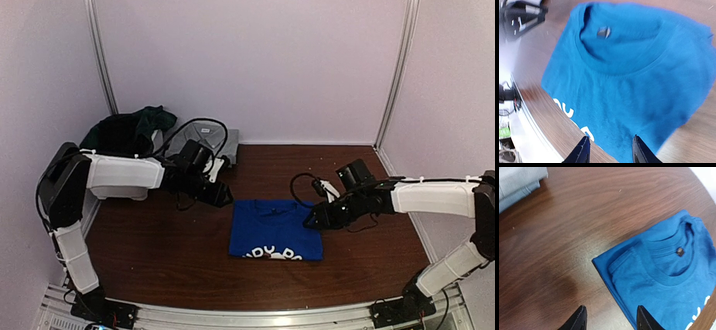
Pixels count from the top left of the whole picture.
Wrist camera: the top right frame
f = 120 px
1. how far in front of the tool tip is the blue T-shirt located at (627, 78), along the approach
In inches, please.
2.6 in
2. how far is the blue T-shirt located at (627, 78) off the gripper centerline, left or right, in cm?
2.1 cm to the right
